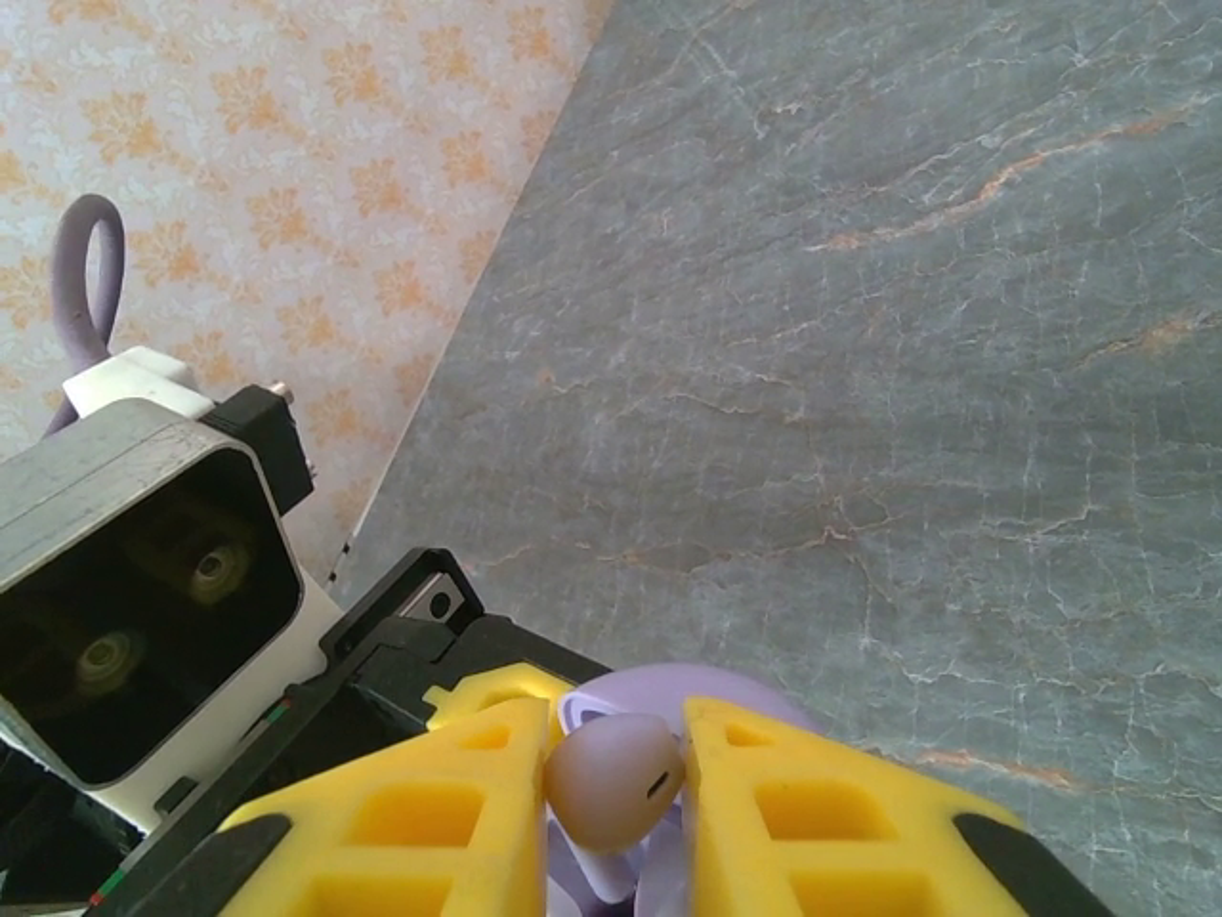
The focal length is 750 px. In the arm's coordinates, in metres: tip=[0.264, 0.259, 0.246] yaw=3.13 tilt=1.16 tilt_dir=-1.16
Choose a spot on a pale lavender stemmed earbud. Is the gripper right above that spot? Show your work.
Pale lavender stemmed earbud: at (611, 774)
Where the gripper would land: (621, 733)
Gap right in the image ~ 0.004 m
Gap up in the image ~ -0.006 m
Image right, in the arm's axes = (cos(yaw), sin(yaw)) = (cos(3.13), sin(3.13)) = (-1.000, 0.012)
Image up, in the arm's axes = (-sin(yaw), cos(yaw)) = (-0.012, -1.000)
Move = gap right * image right + gap up * image up = 0.004 * (-1.000, 0.012) + (-0.006) * (-0.012, -1.000) = (-0.004, 0.006) m
New position = tip + move = (0.264, 0.259) + (-0.004, 0.006) = (0.260, 0.265) m
Length of the move = sqrt((-0.004)**2 + 0.006**2) = 0.007 m
Lined up (within 0.02 m)? 0.007 < 0.02, so yes
